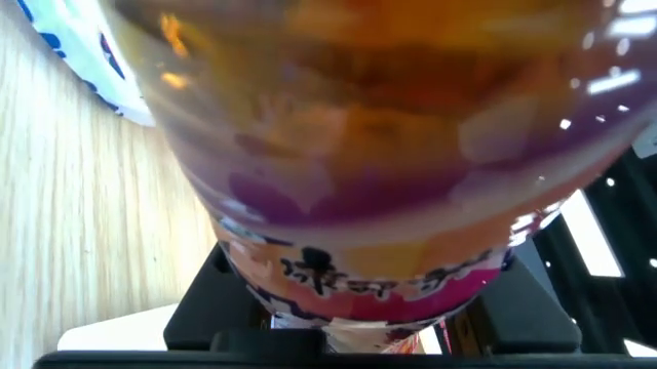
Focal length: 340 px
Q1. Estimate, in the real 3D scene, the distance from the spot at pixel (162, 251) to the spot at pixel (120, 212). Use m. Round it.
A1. roughly 0.04 meters

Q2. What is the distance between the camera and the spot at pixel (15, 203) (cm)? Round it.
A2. roughly 14 centimeters

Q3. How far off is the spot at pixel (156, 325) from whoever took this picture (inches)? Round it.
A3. roughly 5 inches

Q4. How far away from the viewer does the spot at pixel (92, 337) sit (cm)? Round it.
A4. roughly 13 centimeters

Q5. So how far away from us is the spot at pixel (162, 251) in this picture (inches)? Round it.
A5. roughly 9 inches

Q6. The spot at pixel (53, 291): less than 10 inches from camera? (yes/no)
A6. yes

